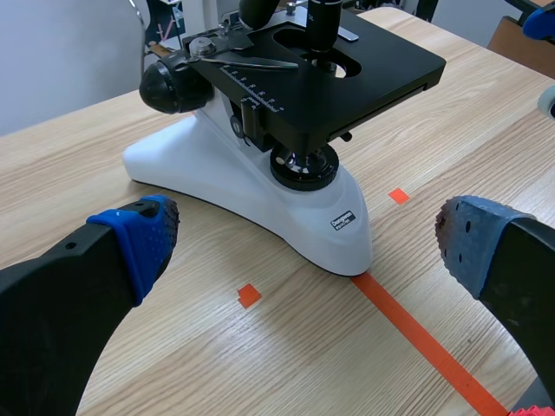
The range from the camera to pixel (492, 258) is 9 cm.
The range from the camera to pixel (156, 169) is 38 cm.
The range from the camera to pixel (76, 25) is 115 cm.
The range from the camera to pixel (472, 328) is 31 cm.
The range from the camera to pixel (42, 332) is 7 cm.
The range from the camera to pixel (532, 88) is 56 cm.
